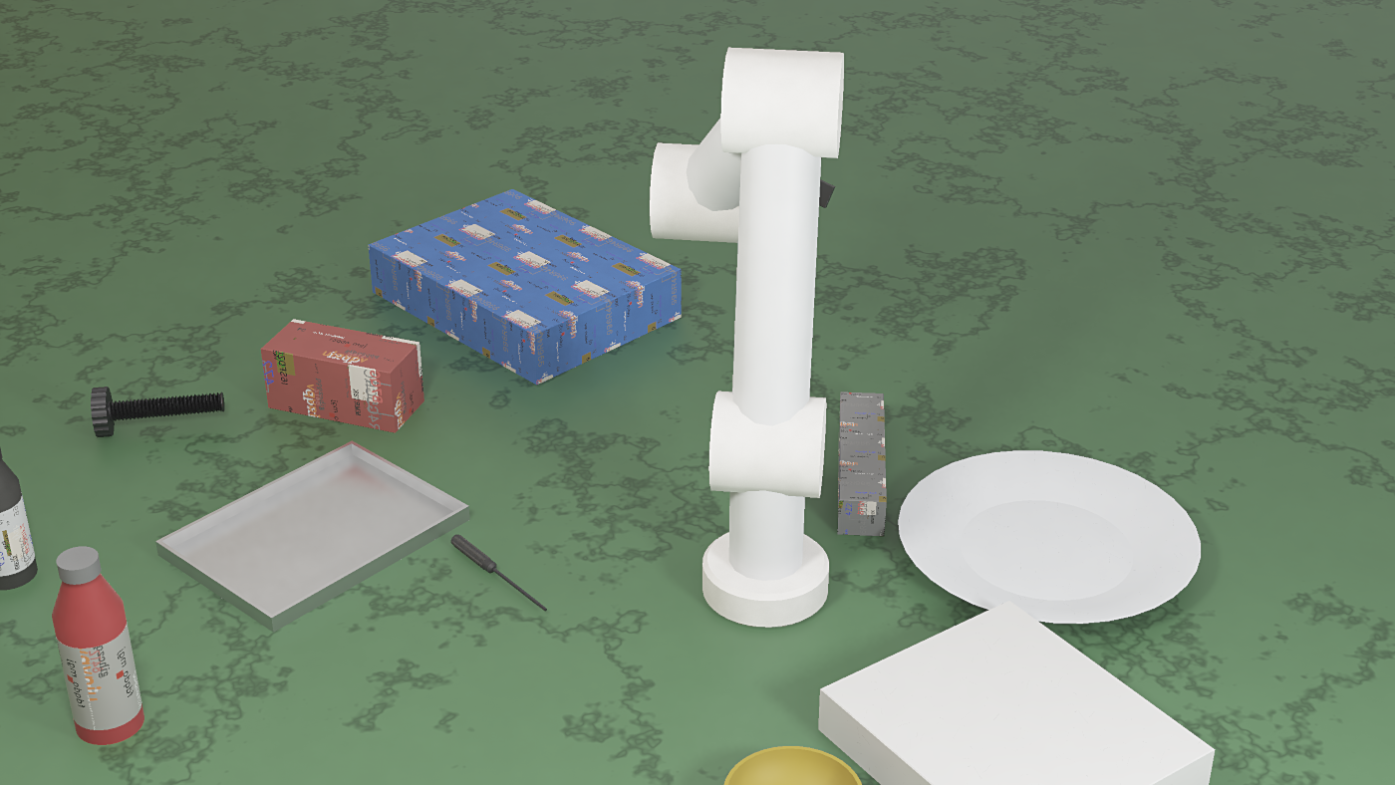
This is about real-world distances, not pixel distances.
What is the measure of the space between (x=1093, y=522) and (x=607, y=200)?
81.8 cm

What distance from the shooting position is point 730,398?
1.578 metres

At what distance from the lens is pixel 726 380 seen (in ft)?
6.480

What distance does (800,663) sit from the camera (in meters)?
1.588

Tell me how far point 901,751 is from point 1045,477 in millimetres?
443

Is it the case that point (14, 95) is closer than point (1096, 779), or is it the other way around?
point (1096, 779)

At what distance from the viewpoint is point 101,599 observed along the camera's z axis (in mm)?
1451

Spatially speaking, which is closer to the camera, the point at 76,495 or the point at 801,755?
the point at 801,755

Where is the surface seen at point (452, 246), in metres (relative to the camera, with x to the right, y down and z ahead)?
(-0.262, -0.157, 2.099)

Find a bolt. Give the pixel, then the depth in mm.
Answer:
[145,407], 1872 mm

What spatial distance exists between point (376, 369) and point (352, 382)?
0.032m

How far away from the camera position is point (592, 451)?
1.860 metres

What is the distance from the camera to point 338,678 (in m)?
1.571

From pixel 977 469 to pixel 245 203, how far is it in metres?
0.996

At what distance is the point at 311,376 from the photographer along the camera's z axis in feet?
6.192

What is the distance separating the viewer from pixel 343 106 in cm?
258.0

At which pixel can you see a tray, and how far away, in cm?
[312,534], 173.8 cm

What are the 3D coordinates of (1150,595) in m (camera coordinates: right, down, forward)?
(0.380, 0.170, 1.641)

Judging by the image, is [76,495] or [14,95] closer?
[76,495]
